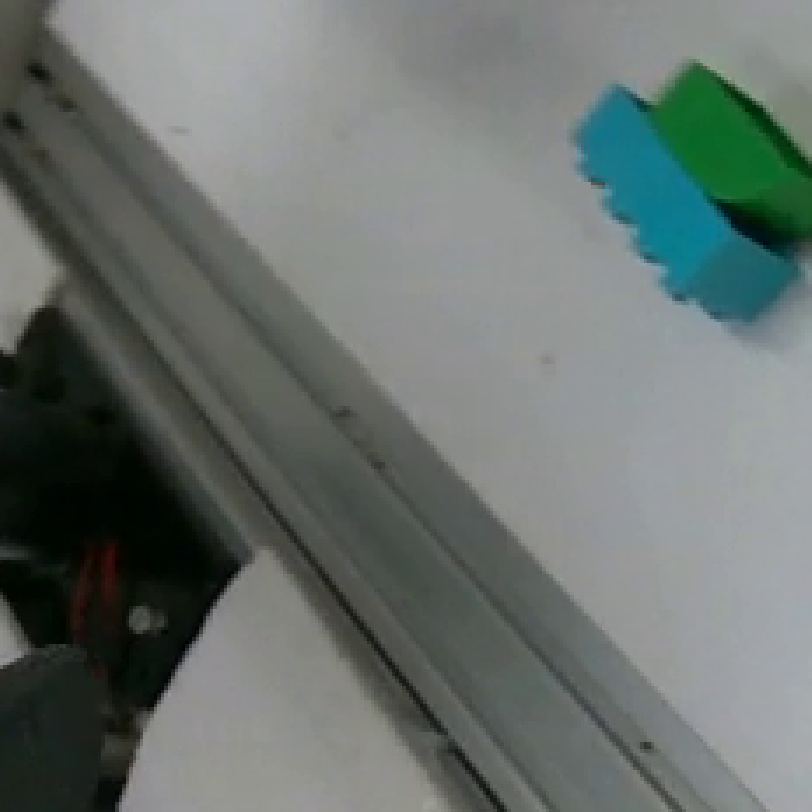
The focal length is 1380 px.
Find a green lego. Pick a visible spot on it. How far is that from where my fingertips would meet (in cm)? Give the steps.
Where the fingertips would meet: at (484, 685), depth ~ 14.9 cm
Green lego: at (754, 169), depth ~ 32.3 cm
Ahead = object depth - fingertip depth = 32.3 - 14.9 = 17.4 cm
Right of the fingertips ~ 5.7 cm
Down from the fingertips ~ -9.9 cm
Straight-line distance = sqrt(ahead**2 + right**2 + down**2) = sqrt(17.4**2 + 5.7**2 + (-9.9)**2) = 20.8 cm
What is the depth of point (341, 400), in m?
0.469
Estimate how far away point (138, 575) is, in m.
0.509
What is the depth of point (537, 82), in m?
0.426
